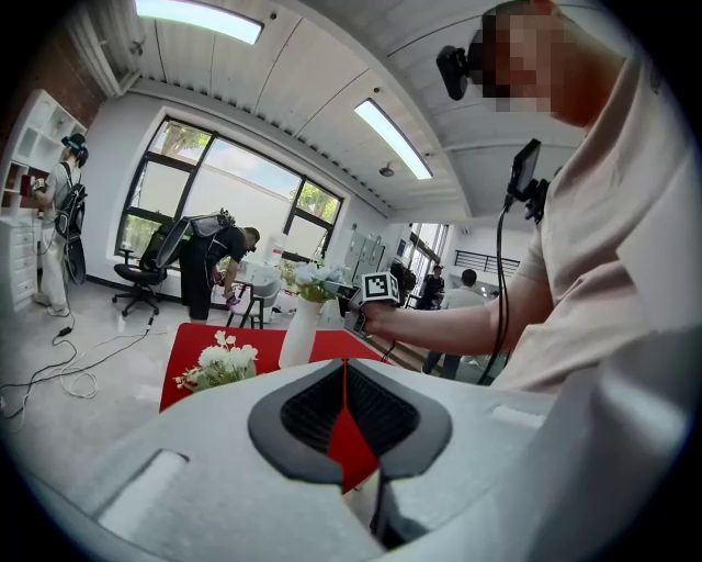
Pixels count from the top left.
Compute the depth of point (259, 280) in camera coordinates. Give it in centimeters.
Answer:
approx. 218.2 centimeters
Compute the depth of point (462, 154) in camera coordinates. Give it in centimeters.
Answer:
approx. 151.5 centimeters
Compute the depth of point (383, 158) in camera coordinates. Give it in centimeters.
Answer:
approx. 218.7 centimeters
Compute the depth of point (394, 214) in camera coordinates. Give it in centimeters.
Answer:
approx. 379.7 centimeters
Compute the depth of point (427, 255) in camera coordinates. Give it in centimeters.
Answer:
approx. 460.5 centimeters
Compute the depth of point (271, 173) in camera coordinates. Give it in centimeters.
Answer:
approx. 250.2 centimeters
